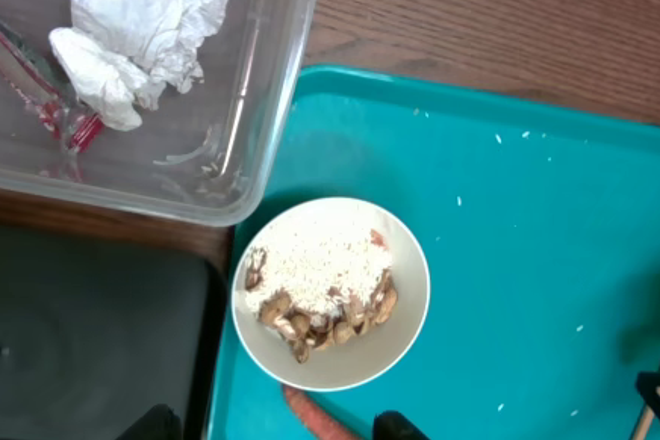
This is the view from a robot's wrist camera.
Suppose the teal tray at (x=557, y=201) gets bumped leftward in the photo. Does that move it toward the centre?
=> Yes.
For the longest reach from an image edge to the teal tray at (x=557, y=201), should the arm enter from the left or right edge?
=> Left.
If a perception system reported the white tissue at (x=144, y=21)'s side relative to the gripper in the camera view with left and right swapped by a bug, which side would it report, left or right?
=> Right.
